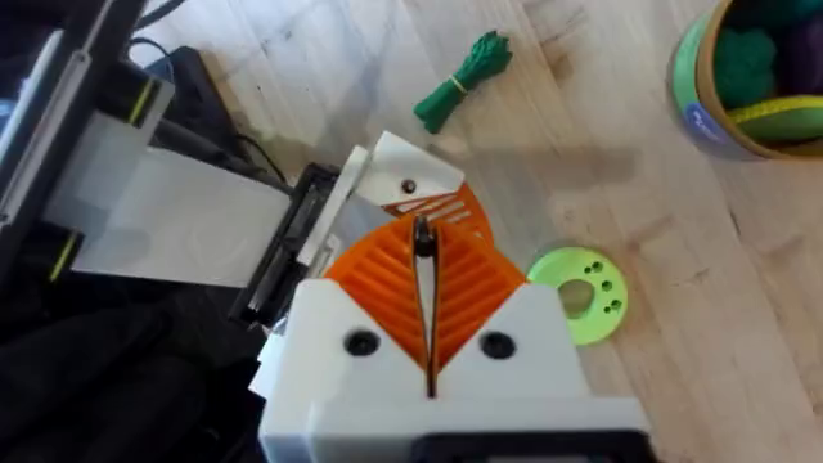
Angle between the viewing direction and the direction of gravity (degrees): 13
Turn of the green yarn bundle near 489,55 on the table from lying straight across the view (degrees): 45
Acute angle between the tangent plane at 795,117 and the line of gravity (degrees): 46
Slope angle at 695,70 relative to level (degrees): 87
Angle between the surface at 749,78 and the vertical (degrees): 68
